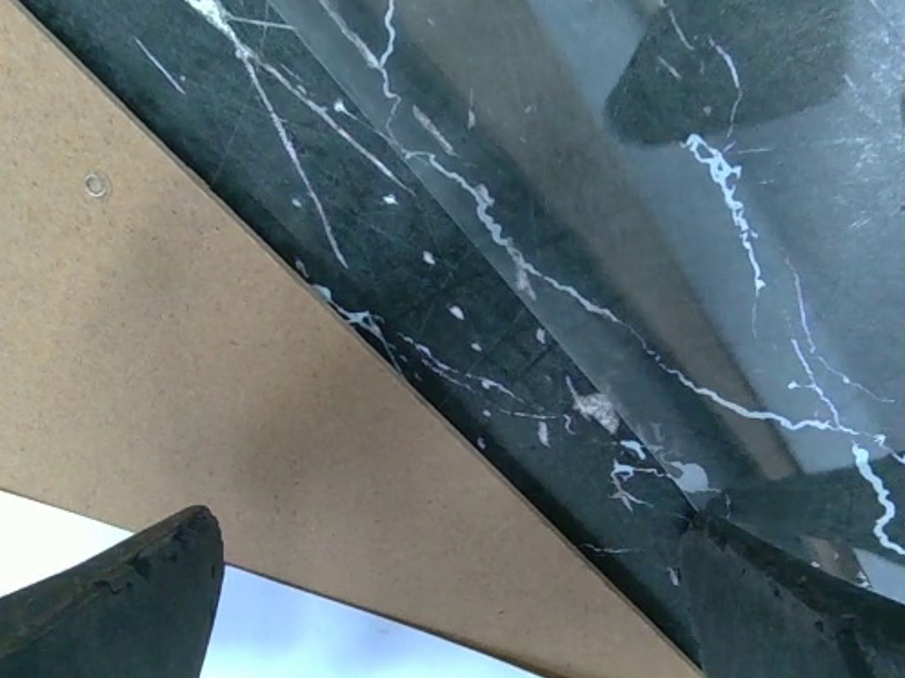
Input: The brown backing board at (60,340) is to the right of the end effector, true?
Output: No.
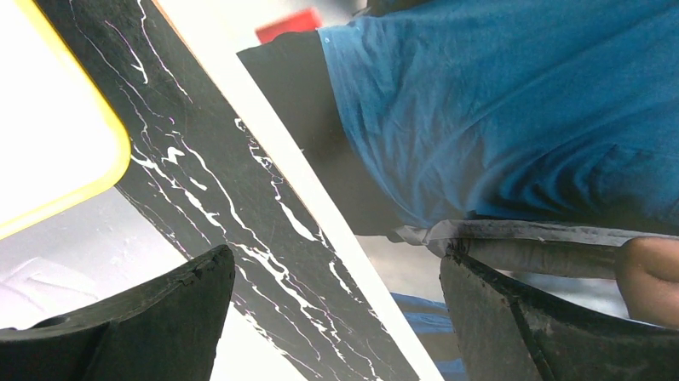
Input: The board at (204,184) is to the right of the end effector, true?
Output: No.
